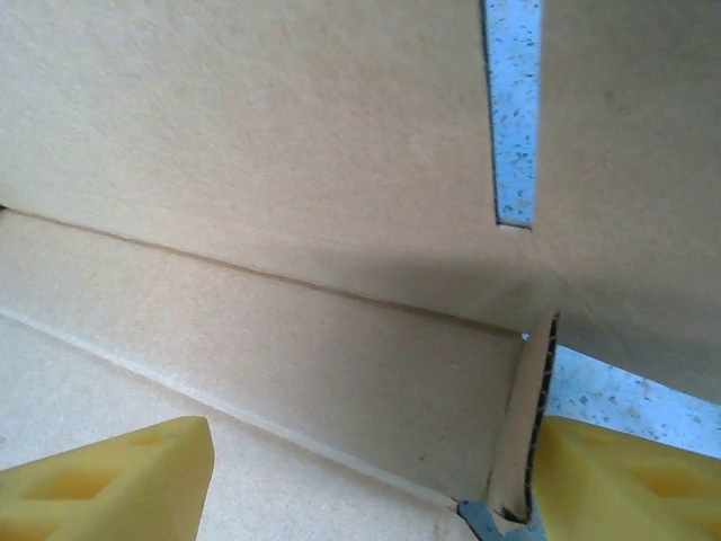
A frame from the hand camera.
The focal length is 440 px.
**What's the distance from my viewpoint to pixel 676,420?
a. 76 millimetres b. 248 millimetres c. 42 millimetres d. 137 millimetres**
d

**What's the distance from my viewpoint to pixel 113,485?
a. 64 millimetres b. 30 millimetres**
a

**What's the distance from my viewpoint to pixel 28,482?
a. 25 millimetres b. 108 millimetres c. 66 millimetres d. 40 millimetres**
c

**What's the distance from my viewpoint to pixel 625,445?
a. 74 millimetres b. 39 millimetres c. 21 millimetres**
a

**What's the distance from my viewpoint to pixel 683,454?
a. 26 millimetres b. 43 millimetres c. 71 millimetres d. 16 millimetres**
c

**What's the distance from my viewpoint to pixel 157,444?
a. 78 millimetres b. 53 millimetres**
a

